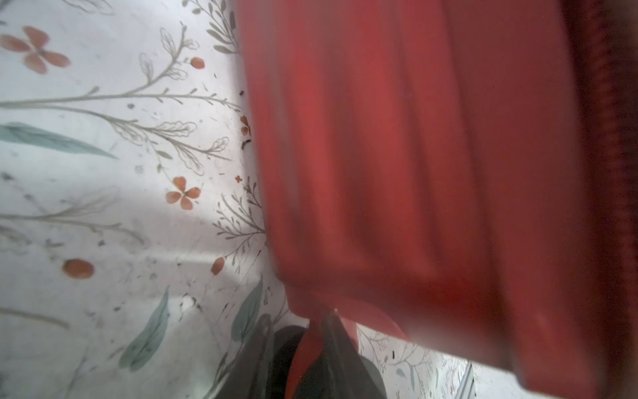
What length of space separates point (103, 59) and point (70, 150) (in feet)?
0.12

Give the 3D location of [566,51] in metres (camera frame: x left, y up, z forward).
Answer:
(-0.060, 0.031, 0.051)

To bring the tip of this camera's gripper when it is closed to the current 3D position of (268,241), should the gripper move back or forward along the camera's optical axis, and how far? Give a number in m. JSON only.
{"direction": "forward", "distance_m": 0.027}

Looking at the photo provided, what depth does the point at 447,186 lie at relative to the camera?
0.214 ft

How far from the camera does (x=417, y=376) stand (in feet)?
0.86

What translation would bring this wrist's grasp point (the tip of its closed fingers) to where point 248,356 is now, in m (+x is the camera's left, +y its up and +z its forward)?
(0.017, 0.003, -0.025)

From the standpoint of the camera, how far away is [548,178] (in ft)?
0.17

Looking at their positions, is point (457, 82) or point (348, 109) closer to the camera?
point (457, 82)

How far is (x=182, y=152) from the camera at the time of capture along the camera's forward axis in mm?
105

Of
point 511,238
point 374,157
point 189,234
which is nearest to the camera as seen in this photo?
point 511,238

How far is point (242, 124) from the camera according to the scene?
13.1 centimetres

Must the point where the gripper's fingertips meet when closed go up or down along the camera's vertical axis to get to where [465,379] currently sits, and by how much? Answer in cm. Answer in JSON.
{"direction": "down", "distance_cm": 27.6}

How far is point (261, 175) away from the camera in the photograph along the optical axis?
0.12m

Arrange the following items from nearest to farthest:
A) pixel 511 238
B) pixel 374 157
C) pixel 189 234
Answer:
pixel 511 238
pixel 374 157
pixel 189 234

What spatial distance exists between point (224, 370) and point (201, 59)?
5.71 inches

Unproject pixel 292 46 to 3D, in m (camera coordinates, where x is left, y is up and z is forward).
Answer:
(0.005, 0.062, 0.098)

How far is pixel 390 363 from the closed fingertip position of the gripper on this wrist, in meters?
0.18

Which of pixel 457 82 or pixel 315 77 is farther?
pixel 315 77

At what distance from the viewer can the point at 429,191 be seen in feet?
0.23

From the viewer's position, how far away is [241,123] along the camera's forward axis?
13.1 cm

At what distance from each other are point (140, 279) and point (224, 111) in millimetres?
86

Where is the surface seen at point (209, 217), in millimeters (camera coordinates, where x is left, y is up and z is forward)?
(46, -9, 109)

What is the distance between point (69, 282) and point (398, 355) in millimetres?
269

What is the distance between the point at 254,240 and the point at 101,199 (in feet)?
0.22

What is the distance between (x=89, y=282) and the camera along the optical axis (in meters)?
0.08

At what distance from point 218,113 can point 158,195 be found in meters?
0.05

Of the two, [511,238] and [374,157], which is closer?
[511,238]
